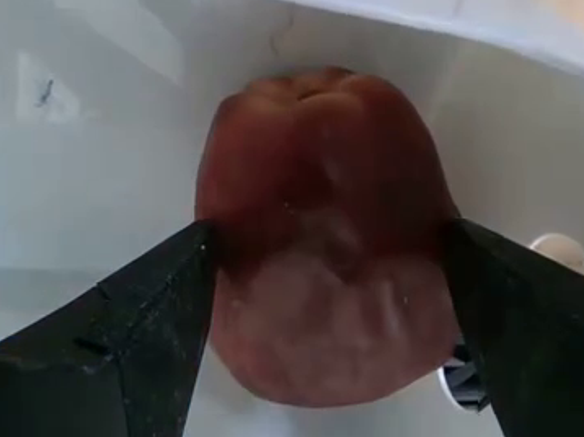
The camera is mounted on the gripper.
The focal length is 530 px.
**To get the small red fruit at (328, 176) straight ahead of the gripper, up or down in its camera view?
Options: up | down**
up

**To get the white tub at (20, 80) straight ahead of the gripper, up or down in its camera view?
Options: down | up**
up

**How far in front of the end effector tip, along its axis, is the white tub at (20, 80)?**
0.7 inches.

**Would the gripper have to move left or right to meet the white tub at (20, 80)?
Options: right | left**
left

